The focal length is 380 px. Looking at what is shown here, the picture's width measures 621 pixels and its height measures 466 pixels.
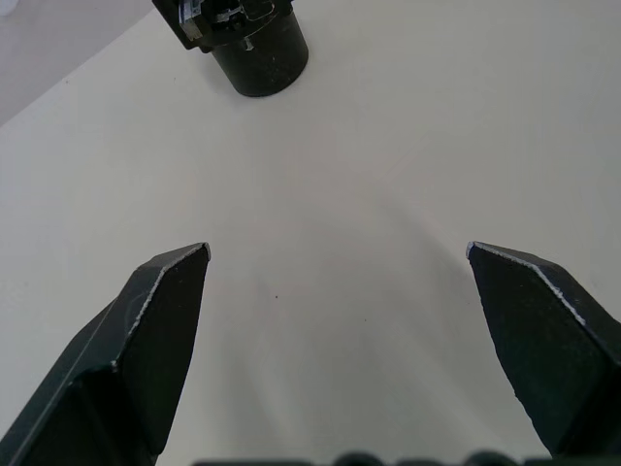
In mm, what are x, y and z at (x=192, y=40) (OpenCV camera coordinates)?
(-57, -91, 182)

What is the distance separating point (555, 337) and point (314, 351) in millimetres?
86

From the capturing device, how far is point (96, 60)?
322 mm

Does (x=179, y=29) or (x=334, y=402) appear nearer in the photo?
(x=334, y=402)

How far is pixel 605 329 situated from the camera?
0.061 metres

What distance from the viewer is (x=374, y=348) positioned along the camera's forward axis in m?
0.131

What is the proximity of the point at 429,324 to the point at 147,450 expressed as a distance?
0.092 metres

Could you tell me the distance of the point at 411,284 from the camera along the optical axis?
137 millimetres

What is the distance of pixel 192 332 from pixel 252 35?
0.496ft

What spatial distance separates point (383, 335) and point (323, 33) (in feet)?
0.588

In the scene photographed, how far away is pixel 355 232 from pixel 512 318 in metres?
0.080

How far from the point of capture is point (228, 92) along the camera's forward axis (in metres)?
0.232

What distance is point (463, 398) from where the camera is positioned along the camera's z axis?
11.4 cm

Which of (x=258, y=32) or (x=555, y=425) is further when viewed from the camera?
(x=258, y=32)

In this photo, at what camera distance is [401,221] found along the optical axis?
150 millimetres

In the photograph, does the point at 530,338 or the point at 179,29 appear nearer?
the point at 530,338

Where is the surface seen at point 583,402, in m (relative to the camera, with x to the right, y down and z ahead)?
(0.044, 0.028, 0.061)

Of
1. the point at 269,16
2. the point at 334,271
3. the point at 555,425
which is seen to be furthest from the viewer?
the point at 269,16

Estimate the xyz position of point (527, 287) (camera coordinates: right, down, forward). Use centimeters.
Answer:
(4.3, 1.1, 7.6)

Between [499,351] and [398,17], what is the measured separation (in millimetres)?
187

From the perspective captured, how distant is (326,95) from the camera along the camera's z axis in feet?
0.656

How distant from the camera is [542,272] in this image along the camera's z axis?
0.073m

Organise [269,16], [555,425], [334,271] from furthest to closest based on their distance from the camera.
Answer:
[269,16], [334,271], [555,425]
